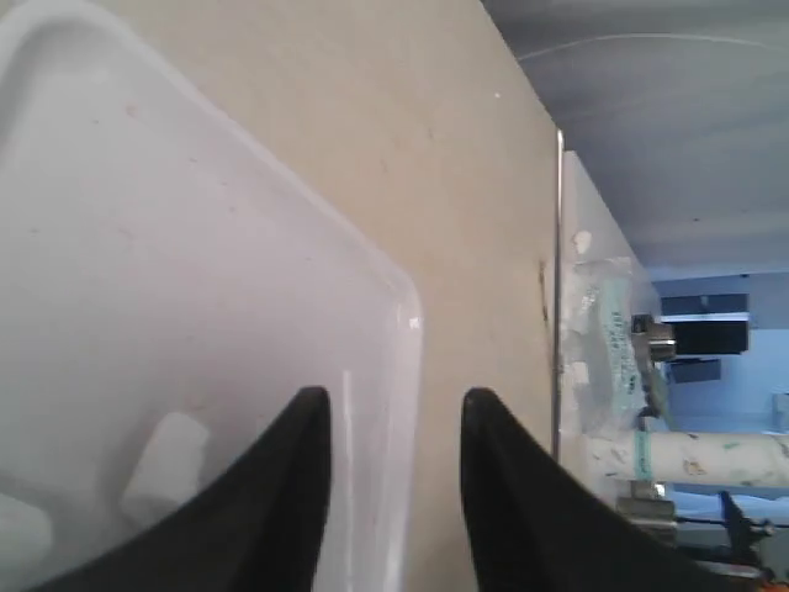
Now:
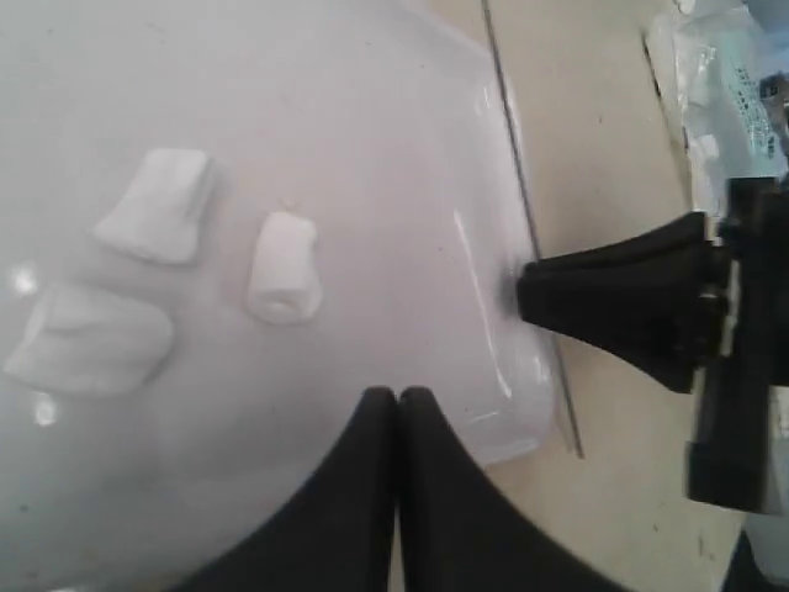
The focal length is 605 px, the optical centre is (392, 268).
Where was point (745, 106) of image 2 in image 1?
[615, 345]
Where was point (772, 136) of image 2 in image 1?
[634, 374]
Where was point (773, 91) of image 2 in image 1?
[643, 329]
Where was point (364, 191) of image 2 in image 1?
[265, 397]
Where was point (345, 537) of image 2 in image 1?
on the gripper
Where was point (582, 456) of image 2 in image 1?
out of view
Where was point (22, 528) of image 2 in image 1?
out of view
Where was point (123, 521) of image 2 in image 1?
out of view
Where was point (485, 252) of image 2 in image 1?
[363, 462]
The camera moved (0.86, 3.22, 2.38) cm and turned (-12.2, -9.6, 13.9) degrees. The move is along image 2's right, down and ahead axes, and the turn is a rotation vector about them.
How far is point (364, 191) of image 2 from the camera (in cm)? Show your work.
In image 1: (265, 397)
Lens distortion: small
With the camera's turn undone = (265, 397) rotated by (12.2, 9.6, -13.9) degrees = (387, 280)
Shift in y = 280 - 191 = 89 px
Pixels from centre = 280 - 268 = 12 px
Depth = (focal length * move down - pixels from centre * move ahead) / shift = (605 * 3.22 - 12 * 2.38) / 89 = (1948.1 - 28.56) / 89 = 1919.54 / 89 = 21.6 cm
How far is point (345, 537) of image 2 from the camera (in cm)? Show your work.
In image 1: it moves with the camera, so can't triangulate
Depth ≈ 6.9 cm
